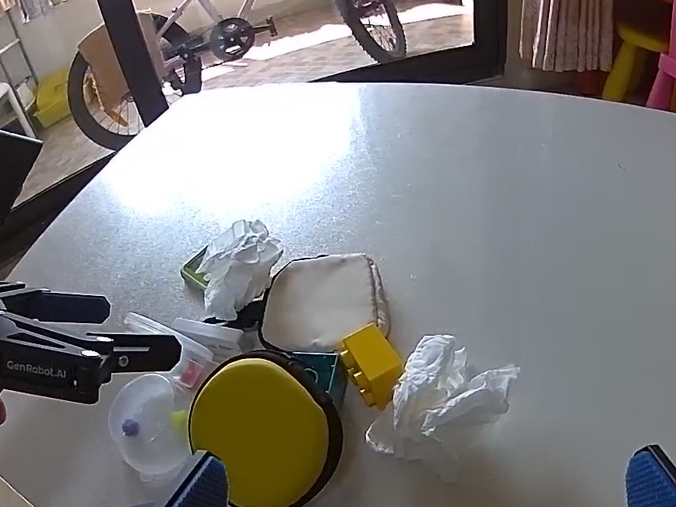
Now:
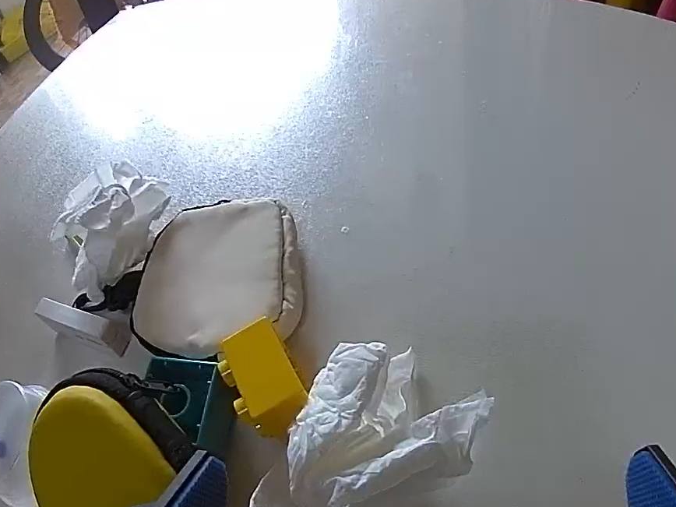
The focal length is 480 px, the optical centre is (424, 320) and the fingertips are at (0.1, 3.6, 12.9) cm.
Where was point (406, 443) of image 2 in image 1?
[469, 390]
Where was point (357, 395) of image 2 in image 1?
[438, 363]
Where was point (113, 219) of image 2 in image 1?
[259, 258]
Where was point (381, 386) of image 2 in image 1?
[450, 362]
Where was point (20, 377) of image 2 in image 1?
[161, 371]
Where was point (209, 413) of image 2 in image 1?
[333, 385]
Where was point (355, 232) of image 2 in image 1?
[419, 277]
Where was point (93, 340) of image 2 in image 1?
[228, 347]
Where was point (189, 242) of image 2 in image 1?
[302, 281]
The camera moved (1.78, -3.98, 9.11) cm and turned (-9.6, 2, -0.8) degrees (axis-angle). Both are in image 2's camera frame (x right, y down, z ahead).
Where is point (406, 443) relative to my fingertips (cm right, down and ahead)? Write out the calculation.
Match in image 1: (469, 390)
Lens distortion: small
Corrected for the turn = (469, 390) rotated by (9.6, -2, 0.8) degrees = (451, 309)
Parallax in y = 309 - 443 = -134 px
Pixels from centre = 309 - 320 = -11 px
Depth = (focal length · move down - pixels from centre · move ahead) / parallax = (480 · (-3.98) - (-11) · 9.11) / (-134) = (-1910.4 - (-100.21)) / (-134) = -1810.19 / (-134) = 13.5 cm
Right of the camera = (x - centre x) · depth / focal length = (406 - 424) · 13.5 / 480 = -0.5 cm
Down from the camera = (y - centre y) · depth / focal length = (443 - 320) · 13.5 / 480 = 3.5 cm
From the fingertips = (right, down, depth) - fingertips = (-0.5, 3.5, 13.5) - (0.1, 3.6, 12.9) = (-0.6, -0.1, 0.6) cm
Between the fingers? maybe
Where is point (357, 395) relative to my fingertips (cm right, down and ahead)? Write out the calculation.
Match in image 1: (438, 363)
Lens distortion: small
Corrected for the turn = (438, 363) rotated by (9.6, -2, 0.8) degrees = (421, 282)
Parallax in y = 282 - 395 = -113 px
Pixels from centre = 282 - 320 = -38 px
Depth = (focal length · move down - pixels from centre · move ahead) / parallax = (480 · (-3.98) - (-38) · 9.11) / (-113) = (-1910.4 - (-346.18)) / (-113) = -1564.22 / (-113) = 13.8 cm
Right of the camera = (x - centre x) · depth / focal length = (357 - 424) · 13.8 / 480 = -1.9 cm
Down from the camera = (y - centre y) · depth / focal length = (395 - 320) · 13.8 / 480 = 2.2 cm
From the fingertips = (right, down, depth) - fingertips = (-1.9, 2.2, 13.8) - (0.1, 3.6, 12.9) = (-2.0, -1.4, 0.9) cm
Between the fingers? maybe
